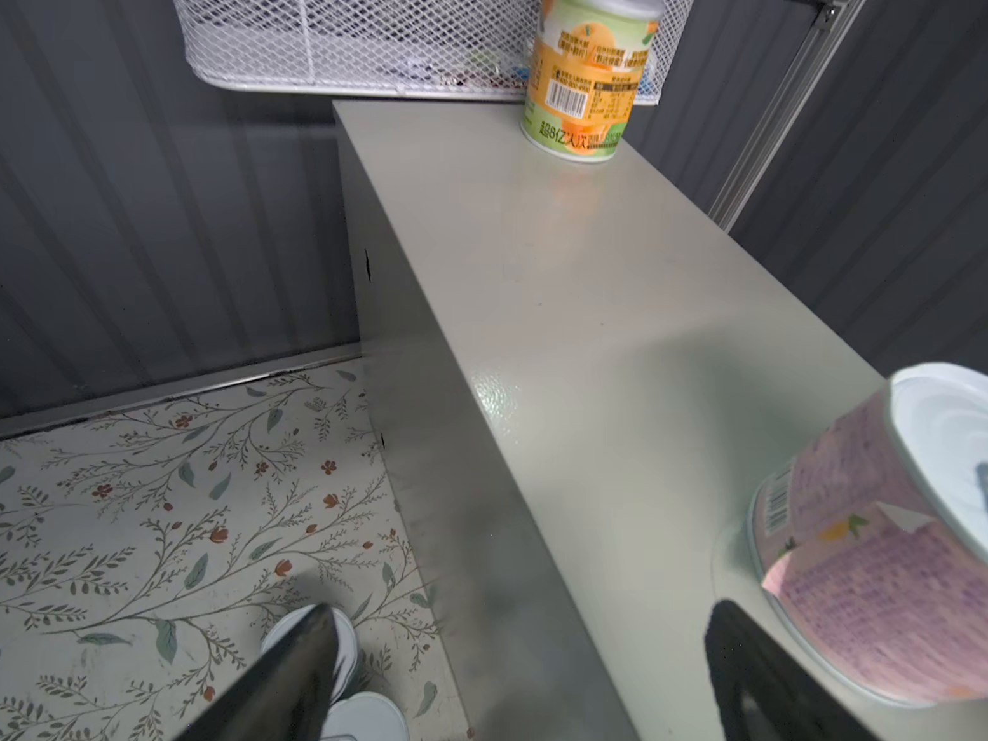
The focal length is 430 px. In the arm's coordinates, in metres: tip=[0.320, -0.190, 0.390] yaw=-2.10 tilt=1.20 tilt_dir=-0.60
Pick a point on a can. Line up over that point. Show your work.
Can: pixel (938, 533)
Spot straight below the gripper: (499, 658)
Gap right in the picture: about 0.092 m
Gap up in the picture: about 0.015 m
Picture right, in the arm's axes = (cos(yaw), sin(yaw)) = (cos(-2.10), sin(-2.10)) = (-0.505, -0.863)
Picture up, in the arm's axes = (-sin(yaw), cos(yaw)) = (0.863, -0.505)
Move = gap right * picture right + gap up * picture up = 0.092 * (-0.505, -0.863) + 0.015 * (0.863, -0.505) = (-0.034, -0.087) m
Target = tip + move = (0.320, -0.190) + (-0.034, -0.087) = (0.286, -0.277) m
Distance to move = sqrt((-0.034)^2 + (-0.087)^2) = 0.093 m
Lined up before the move (within 0.02 m)? 0.093 >= 0.02, so no
